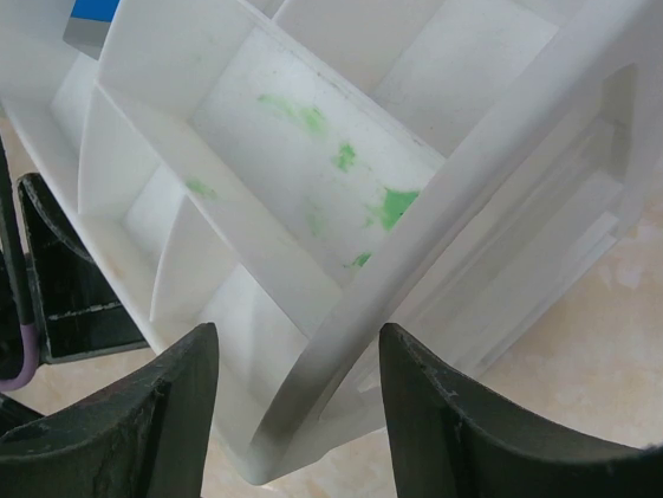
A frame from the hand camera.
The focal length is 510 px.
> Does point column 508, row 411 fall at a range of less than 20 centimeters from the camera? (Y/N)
Y
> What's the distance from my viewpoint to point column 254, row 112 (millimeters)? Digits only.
201
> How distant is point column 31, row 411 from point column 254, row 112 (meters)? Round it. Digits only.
0.52
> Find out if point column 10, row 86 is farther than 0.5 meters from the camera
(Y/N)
N
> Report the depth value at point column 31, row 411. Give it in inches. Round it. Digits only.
22
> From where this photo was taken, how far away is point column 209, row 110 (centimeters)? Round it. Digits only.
21
